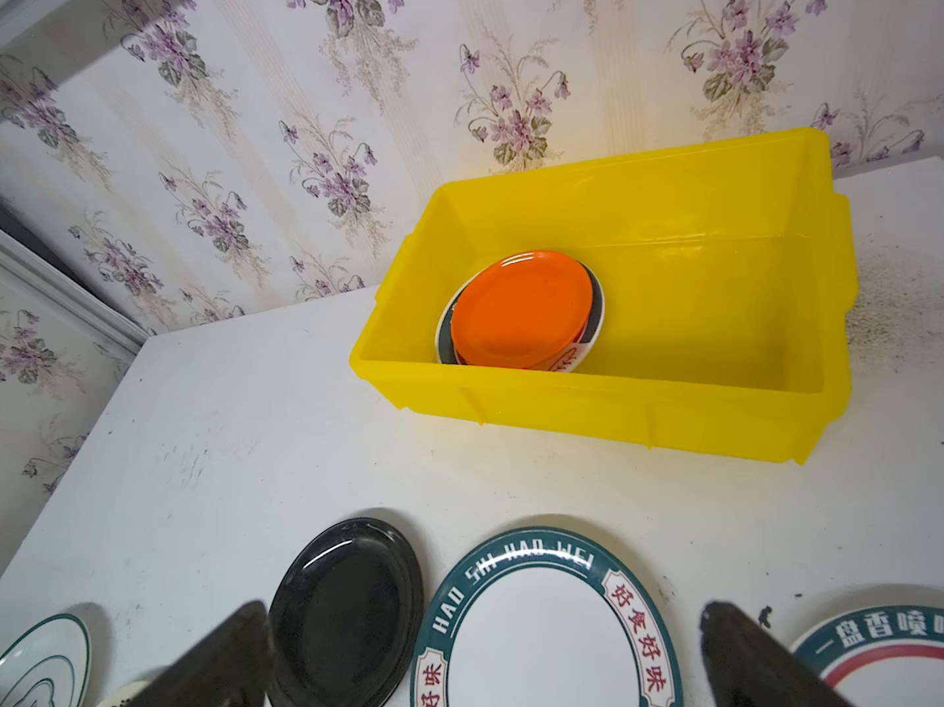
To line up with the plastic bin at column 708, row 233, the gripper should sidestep right.
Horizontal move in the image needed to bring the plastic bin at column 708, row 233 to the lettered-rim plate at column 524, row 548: left.
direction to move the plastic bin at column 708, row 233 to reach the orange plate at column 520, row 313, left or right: left
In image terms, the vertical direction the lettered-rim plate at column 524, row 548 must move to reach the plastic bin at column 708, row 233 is up.
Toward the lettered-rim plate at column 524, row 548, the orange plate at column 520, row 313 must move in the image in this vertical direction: down.
